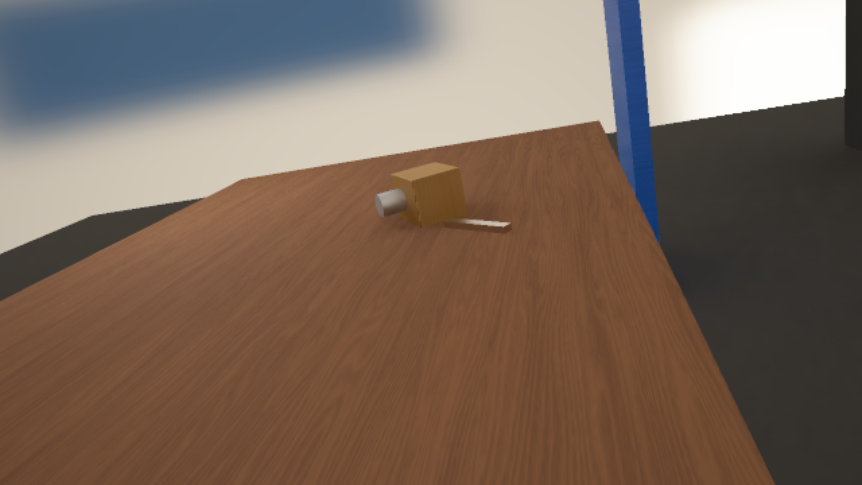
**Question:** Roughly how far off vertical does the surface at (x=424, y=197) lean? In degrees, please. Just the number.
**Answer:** 0

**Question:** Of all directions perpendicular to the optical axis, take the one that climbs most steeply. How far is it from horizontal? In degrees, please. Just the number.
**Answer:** 73

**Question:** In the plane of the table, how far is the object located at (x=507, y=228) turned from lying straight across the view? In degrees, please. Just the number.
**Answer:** 46

